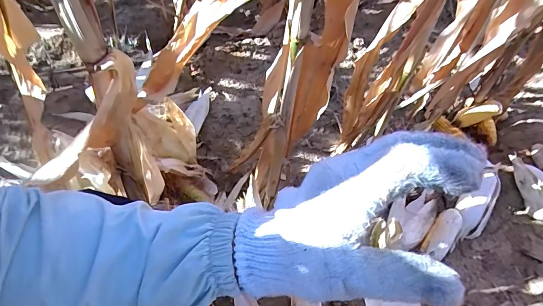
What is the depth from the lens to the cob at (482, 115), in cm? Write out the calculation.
Edges: (458, 121), (501, 104)
Real span across the line of sight ~ 15.9 cm
Apparent span = sqrt((501 - 458)**2 + (121 - 104)**2) = 46 px
Focal length ~ 350 px
Depth = focal length * real span / apparent span = 350 * 15.9 / 46 = 121.0 cm
